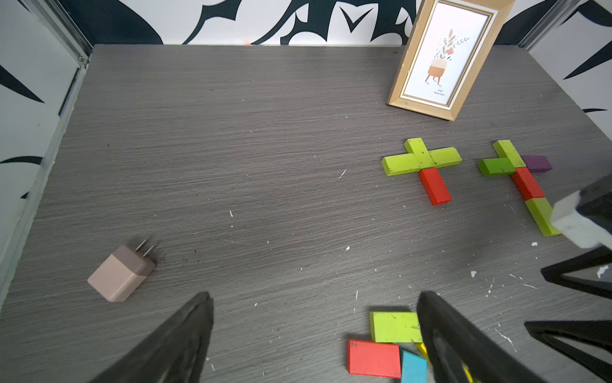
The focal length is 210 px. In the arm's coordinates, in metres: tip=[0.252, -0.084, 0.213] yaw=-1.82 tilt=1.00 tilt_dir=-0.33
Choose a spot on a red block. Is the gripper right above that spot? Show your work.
Red block: at (373, 359)
Where the gripper would land: (291, 313)
Gap right in the picture ~ 0.094 m
Gap up in the picture ~ -0.043 m
Picture right, in the arm's axes = (cos(yaw), sin(yaw)) = (cos(-1.82), sin(-1.82)) = (-0.247, -0.969)
Picture up, in the arm's axes = (-sin(yaw), cos(yaw)) = (0.969, -0.247)
Move = gap right * picture right + gap up * picture up = 0.094 * (-0.247, -0.969) + (-0.043) * (0.969, -0.247) = (-0.065, -0.080) m
Goal = tip + move = (0.252, -0.084) + (-0.065, -0.080) = (0.187, -0.164) m
Distance to move = sqrt((-0.065)**2 + (-0.080)**2) = 0.103 m
Lined up (within 0.02 m)? 0.103 >= 0.02, so no
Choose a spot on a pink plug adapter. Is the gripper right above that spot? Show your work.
Pink plug adapter: at (126, 267)
Where the gripper would land: (291, 313)
Gap right in the picture ~ -0.194 m
Gap up in the picture ~ 0.044 m
Picture right, in the arm's axes = (cos(yaw), sin(yaw)) = (cos(-1.82), sin(-1.82)) = (-0.247, -0.969)
Picture up, in the arm's axes = (-sin(yaw), cos(yaw)) = (0.969, -0.247)
Move = gap right * picture right + gap up * picture up = -0.194 * (-0.247, -0.969) + 0.044 * (0.969, -0.247) = (0.091, 0.177) m
Goal = tip + move = (0.252, -0.084) + (0.091, 0.177) = (0.343, 0.093) m
Distance to move = sqrt(0.091**2 + 0.177**2) = 0.199 m
Lined up (within 0.02 m)? 0.199 >= 0.02, so no
